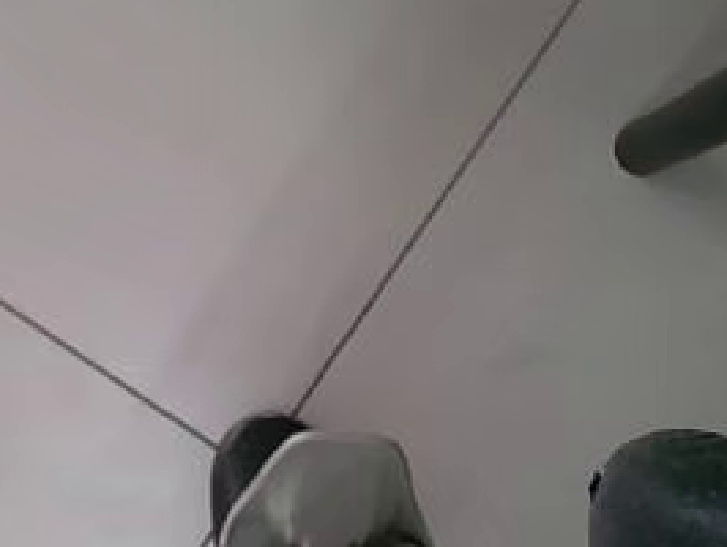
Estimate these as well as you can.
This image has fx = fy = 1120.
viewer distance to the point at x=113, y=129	0.618 m
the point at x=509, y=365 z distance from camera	0.639 m
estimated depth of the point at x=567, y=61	0.654 m
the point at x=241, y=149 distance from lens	0.629 m
